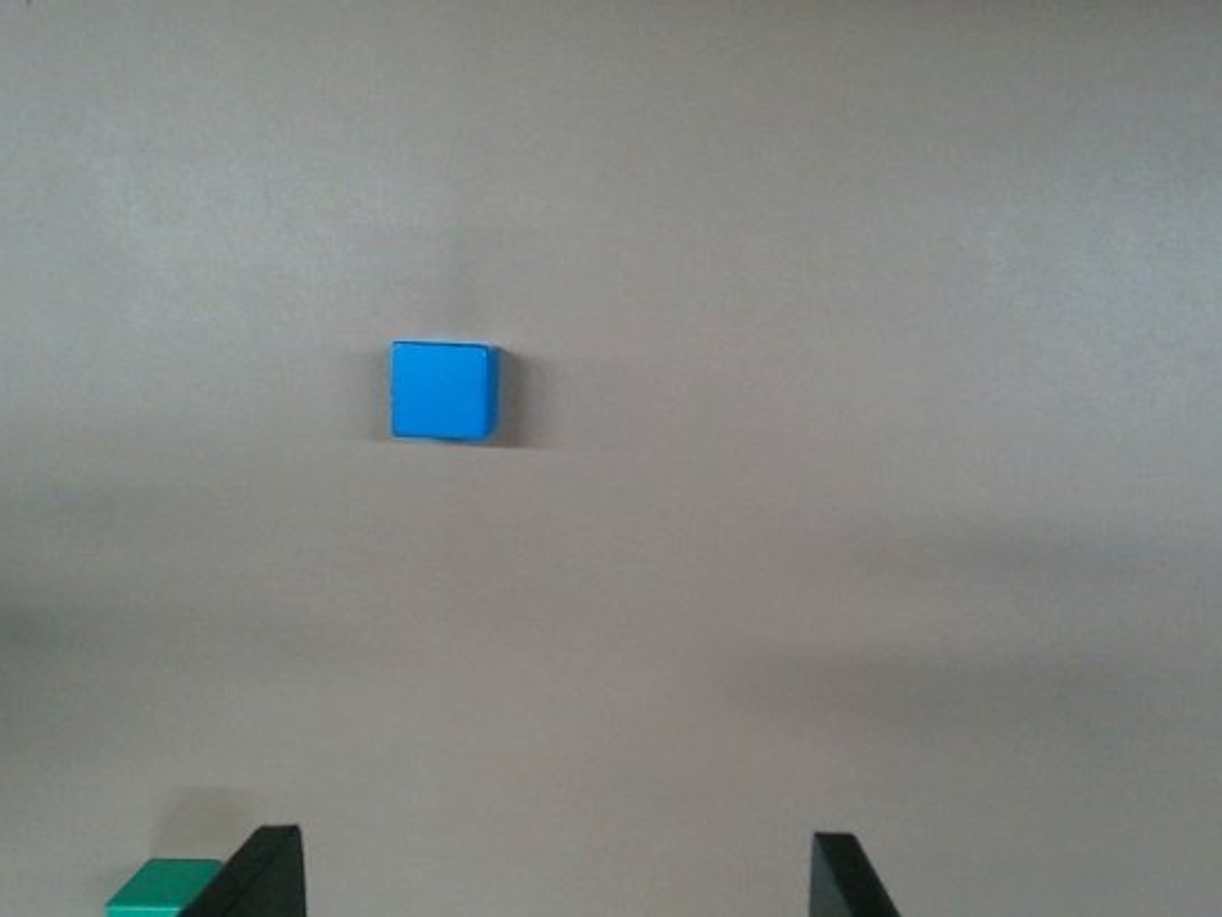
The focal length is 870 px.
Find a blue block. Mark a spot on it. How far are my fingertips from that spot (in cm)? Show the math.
Where the fingertips would meet: at (566, 853), depth ≈ 16.4 cm
Blue block: at (444, 393), depth ≈ 44.0 cm
Forward = object depth − fingertip depth = 44.0 − 16.4 = 27.6 cm
Right of the fingertips ≈ -8.0 cm
Down from the fingertips ≈ -13.4 cm
Total distance = √(forward² + right² + down²) = √(27.6² + (-8.0)² + (-13.4)²) = 31.7 cm
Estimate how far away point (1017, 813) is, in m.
0.54
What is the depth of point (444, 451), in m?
0.50
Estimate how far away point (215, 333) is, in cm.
48.8
